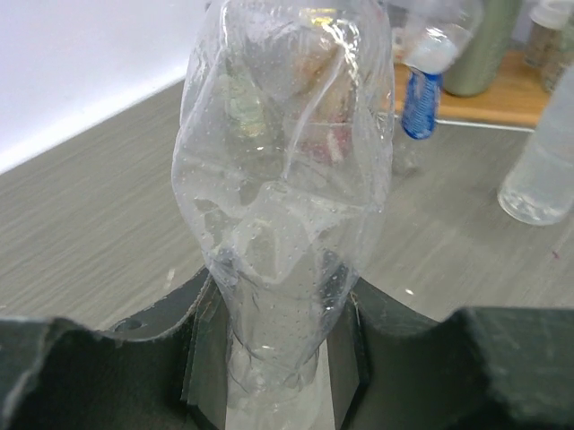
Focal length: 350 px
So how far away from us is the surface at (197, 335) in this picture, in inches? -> 3
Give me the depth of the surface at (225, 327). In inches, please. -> 4
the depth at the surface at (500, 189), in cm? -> 39
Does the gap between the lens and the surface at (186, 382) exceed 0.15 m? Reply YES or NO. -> NO.
